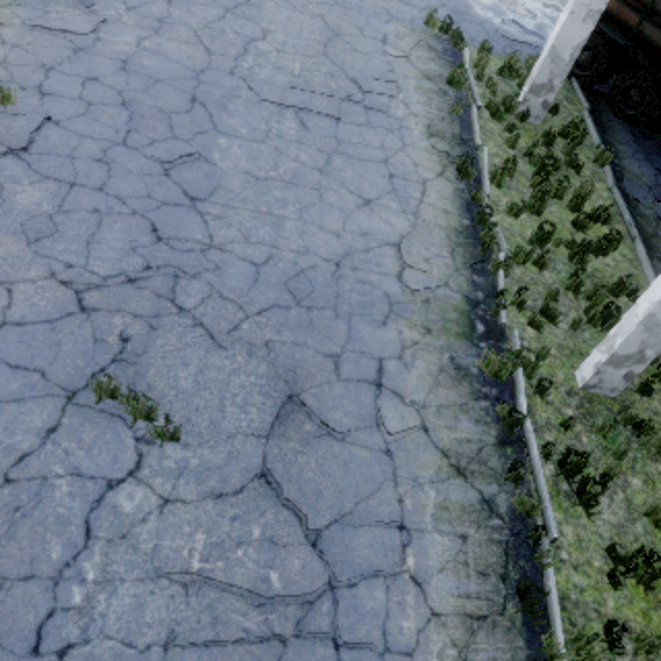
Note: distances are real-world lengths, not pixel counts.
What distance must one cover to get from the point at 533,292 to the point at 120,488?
20.9 feet

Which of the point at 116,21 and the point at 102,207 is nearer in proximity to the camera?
the point at 102,207

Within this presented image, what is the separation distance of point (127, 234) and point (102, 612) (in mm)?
4424

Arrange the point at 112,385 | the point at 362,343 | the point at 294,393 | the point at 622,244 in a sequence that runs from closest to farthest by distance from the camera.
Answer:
1. the point at 112,385
2. the point at 294,393
3. the point at 362,343
4. the point at 622,244

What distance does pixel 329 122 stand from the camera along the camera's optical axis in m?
11.2

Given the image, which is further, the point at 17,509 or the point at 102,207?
the point at 102,207

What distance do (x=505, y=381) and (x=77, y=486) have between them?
5.07 metres

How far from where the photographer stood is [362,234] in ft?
31.5

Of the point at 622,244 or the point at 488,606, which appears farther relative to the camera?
the point at 622,244

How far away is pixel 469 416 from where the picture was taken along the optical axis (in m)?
7.99

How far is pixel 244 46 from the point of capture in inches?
475

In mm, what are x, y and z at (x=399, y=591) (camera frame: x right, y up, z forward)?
(707, -2487, 6451)

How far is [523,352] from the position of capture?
8.16 m

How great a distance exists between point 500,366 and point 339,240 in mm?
2896

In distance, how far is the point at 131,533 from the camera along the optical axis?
624 centimetres

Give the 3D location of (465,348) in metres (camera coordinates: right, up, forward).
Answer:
(1.85, -0.22, 8.70)

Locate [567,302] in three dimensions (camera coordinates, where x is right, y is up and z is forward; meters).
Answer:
(3.71, 0.45, 9.87)

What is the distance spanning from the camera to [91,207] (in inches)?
338

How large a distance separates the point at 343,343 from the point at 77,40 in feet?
22.2

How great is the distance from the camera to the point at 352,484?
7.03 m

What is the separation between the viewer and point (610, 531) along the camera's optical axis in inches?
293

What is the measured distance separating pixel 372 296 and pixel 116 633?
484cm

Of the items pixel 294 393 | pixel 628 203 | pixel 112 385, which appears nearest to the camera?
pixel 112 385
